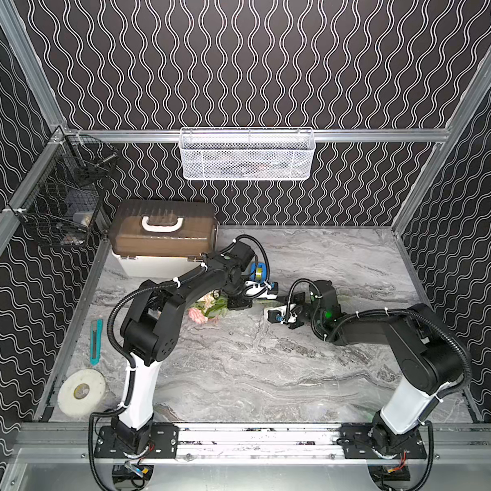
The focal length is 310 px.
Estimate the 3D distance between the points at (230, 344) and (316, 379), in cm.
26.1
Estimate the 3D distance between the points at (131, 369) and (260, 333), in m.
0.461
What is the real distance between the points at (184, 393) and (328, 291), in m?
0.476
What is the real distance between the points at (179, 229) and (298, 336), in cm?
49.3
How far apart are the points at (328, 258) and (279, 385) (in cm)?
50.4
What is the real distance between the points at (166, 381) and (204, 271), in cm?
39.8
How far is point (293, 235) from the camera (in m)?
1.199
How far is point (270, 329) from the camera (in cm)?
95.2
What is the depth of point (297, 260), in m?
1.123
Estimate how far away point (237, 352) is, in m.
0.906
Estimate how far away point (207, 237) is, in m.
0.918
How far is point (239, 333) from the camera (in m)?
0.944
